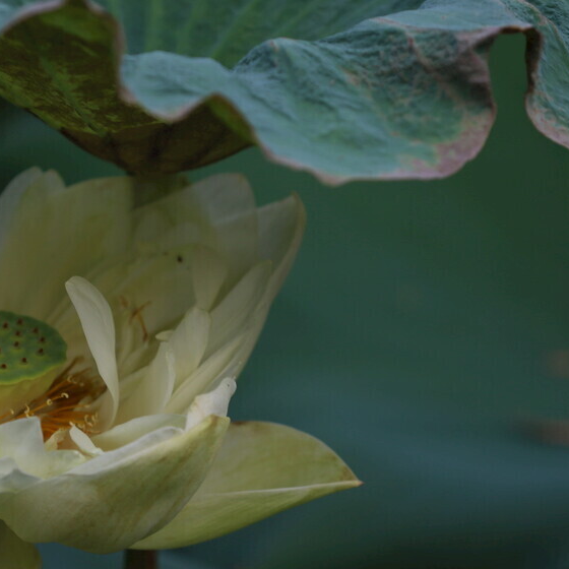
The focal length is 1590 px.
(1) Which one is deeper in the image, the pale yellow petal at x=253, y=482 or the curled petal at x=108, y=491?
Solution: the pale yellow petal
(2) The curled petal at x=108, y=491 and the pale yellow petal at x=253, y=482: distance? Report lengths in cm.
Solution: 6.8cm
